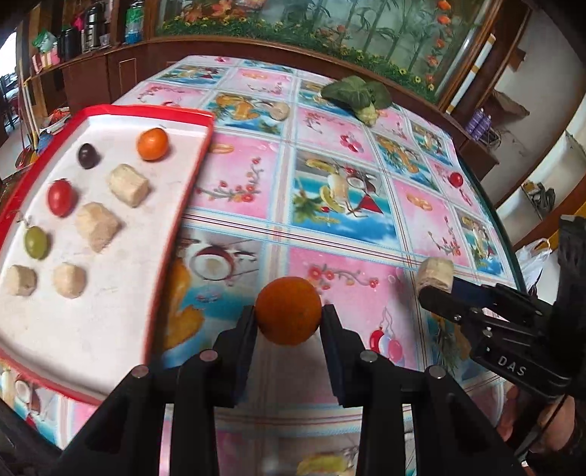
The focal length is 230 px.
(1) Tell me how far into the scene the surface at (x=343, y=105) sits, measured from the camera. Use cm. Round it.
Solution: It's roughly 42 cm from the lens.
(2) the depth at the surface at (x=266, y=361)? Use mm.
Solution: About 137 mm.
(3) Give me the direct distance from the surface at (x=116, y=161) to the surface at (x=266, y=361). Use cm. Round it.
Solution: Straight line: 24 cm.
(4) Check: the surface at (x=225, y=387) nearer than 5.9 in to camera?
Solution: Yes
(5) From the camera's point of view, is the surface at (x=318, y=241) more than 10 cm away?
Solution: Yes
